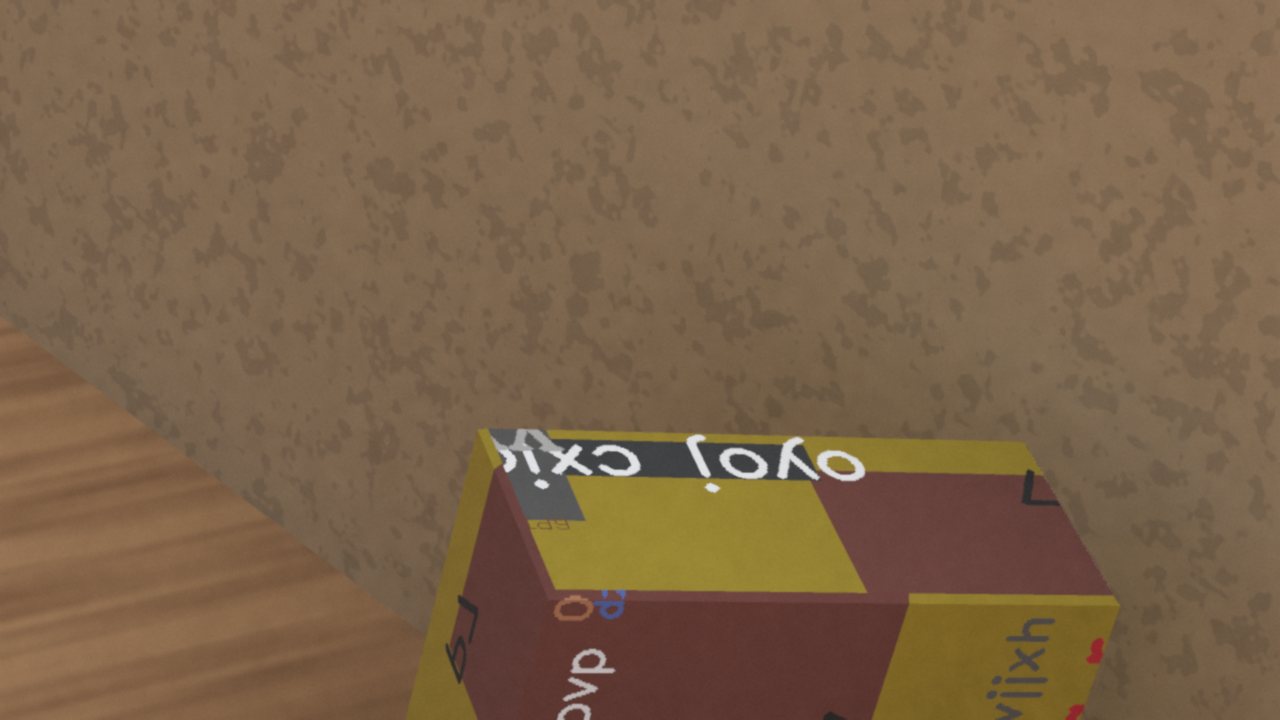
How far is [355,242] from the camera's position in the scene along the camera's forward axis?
22.78 inches

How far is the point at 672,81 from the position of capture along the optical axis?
532 mm

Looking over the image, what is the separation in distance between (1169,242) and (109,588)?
171 millimetres

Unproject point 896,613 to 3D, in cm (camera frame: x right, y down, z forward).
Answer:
(2.8, 2.8, 46.2)

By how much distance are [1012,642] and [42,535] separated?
17.4 centimetres

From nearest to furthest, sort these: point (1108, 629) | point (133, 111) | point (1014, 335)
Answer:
point (1108, 629) < point (1014, 335) < point (133, 111)

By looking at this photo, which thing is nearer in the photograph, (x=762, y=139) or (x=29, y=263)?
(x=762, y=139)

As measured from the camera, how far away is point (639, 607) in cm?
45.2

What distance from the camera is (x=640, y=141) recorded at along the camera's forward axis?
1.766 ft

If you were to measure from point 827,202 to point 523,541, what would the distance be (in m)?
0.084

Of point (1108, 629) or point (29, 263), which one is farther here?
point (29, 263)

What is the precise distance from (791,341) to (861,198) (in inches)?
0.94

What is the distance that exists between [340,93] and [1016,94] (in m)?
0.113

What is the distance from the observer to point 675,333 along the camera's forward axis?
0.544 m

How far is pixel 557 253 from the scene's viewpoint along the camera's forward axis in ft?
1.817

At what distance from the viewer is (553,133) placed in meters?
0.548

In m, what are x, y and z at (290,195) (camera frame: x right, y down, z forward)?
(-0.048, -0.023, 0.585)

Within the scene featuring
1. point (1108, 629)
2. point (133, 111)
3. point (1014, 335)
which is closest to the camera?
point (1108, 629)

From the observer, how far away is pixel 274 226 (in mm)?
588

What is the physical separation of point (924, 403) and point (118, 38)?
5.65 inches

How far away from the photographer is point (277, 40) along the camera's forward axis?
1.895 ft

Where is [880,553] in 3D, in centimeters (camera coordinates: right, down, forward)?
(2.6, 2.1, 46.8)

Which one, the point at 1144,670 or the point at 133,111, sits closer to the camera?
the point at 1144,670
